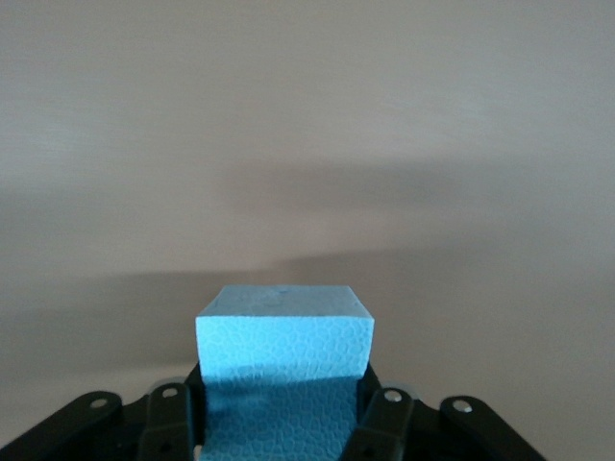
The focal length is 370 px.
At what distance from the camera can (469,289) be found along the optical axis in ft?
0.881

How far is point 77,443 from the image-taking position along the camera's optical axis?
95mm

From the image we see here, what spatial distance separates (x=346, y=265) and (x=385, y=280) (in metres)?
0.031

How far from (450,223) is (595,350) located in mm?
176

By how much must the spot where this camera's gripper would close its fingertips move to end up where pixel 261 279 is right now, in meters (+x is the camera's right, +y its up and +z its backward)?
(-0.021, 0.033, -0.072)

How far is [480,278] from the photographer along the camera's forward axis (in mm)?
269

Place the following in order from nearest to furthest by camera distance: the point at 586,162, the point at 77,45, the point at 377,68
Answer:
the point at 77,45 → the point at 377,68 → the point at 586,162

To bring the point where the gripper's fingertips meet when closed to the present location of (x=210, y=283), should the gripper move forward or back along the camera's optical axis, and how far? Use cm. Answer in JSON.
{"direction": "forward", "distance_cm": 6.7}

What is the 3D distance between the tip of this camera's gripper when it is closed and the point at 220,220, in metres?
0.103

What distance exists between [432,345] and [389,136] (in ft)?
0.498

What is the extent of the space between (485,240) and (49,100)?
0.283 meters

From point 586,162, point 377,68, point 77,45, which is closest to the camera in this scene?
point 77,45

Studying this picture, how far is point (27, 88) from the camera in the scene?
194 millimetres

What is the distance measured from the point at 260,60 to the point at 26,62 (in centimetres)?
12.1

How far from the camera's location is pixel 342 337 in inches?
4.84

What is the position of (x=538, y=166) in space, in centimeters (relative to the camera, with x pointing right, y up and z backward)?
(16.2, 4.8, -26.2)

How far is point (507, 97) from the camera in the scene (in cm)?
24.8

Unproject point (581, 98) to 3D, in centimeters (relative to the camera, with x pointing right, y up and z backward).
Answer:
(19.0, 9.6, -25.9)

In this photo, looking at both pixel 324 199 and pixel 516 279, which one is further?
pixel 516 279

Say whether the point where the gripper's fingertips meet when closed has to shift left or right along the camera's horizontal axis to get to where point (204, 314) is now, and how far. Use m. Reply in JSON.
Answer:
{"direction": "left", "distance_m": 0.025}

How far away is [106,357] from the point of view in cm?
22.6

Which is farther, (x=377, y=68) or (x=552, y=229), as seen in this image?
(x=552, y=229)

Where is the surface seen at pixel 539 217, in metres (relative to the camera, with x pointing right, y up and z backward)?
(0.167, 0.012, -0.270)

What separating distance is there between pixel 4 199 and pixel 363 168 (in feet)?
0.672

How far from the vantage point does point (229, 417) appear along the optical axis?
0.125m

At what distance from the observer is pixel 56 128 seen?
199mm

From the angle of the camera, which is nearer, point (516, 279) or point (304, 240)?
point (304, 240)
